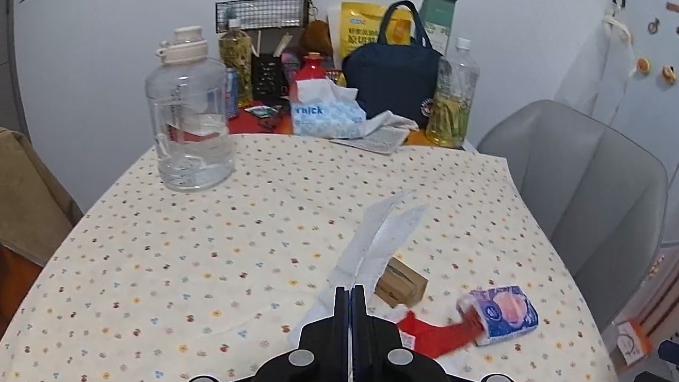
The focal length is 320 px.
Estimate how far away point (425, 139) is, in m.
0.661
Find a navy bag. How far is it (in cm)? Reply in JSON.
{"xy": [390, 76], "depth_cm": 63.2}
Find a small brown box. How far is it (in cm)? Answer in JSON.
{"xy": [400, 285], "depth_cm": 27.6}
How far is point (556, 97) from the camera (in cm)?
95.6
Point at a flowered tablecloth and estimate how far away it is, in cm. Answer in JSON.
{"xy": [139, 272], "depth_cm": 28.5}
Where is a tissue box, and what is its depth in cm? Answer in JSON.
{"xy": [325, 115], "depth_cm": 56.9}
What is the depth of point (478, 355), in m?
0.248
